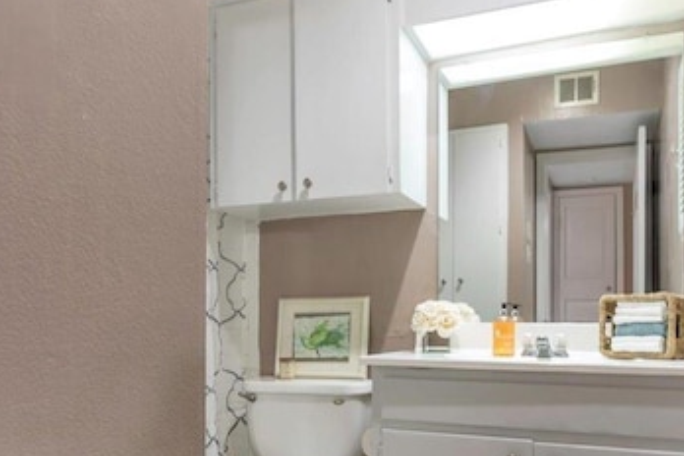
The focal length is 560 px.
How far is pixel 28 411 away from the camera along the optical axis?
1.95 ft

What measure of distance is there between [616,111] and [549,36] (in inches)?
14.5

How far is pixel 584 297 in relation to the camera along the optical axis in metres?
1.93

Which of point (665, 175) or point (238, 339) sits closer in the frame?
point (665, 175)

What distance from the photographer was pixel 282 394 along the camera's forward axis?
2.07 metres

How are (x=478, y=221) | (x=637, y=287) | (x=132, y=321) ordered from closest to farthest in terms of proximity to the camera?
(x=132, y=321) → (x=637, y=287) → (x=478, y=221)

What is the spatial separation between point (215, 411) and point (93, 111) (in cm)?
178

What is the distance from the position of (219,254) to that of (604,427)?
5.32 ft

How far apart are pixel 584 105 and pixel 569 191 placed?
0.32m

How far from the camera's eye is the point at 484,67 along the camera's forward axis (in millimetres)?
2243

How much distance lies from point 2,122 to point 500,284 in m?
1.76

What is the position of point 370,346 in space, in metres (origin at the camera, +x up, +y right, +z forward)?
(-0.48, 0.12, 2.17)

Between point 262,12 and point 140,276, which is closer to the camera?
point 140,276

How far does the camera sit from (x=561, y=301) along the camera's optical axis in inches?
77.3

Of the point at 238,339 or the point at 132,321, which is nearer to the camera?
the point at 132,321

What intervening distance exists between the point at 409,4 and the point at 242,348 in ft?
4.94

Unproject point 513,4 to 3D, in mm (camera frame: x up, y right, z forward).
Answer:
(736, 587, 1949)

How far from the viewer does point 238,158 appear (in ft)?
7.49

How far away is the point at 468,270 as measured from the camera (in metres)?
2.14

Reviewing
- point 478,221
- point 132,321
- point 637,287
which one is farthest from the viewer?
point 478,221

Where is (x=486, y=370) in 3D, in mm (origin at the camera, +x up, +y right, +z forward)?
(-401, 406, 1487)

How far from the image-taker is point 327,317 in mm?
2263

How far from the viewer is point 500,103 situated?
222cm
